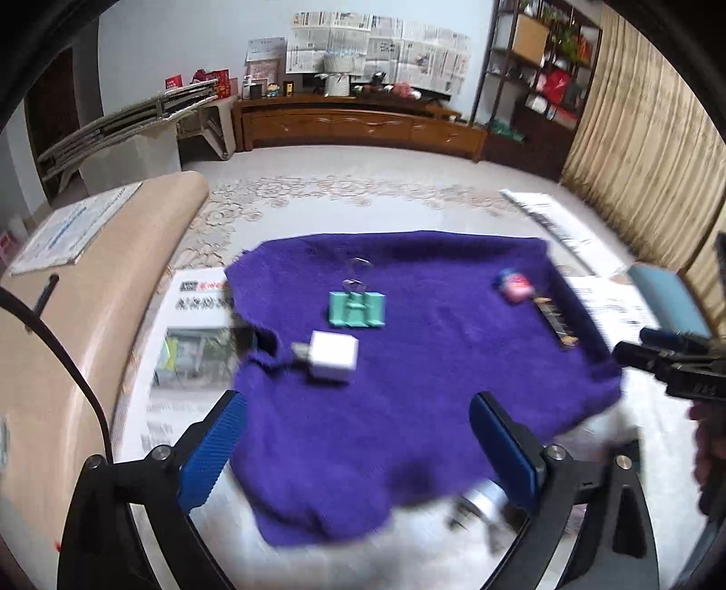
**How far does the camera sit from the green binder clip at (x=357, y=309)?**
approximately 22.1 cm

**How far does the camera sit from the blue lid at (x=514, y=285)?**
approximately 25.4 cm

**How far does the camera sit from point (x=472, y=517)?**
approximately 14.0 cm

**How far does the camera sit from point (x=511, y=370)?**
approximately 21.0 cm

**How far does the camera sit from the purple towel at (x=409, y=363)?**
approximately 20.8 cm

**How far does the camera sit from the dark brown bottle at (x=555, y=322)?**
approximately 24.0 cm

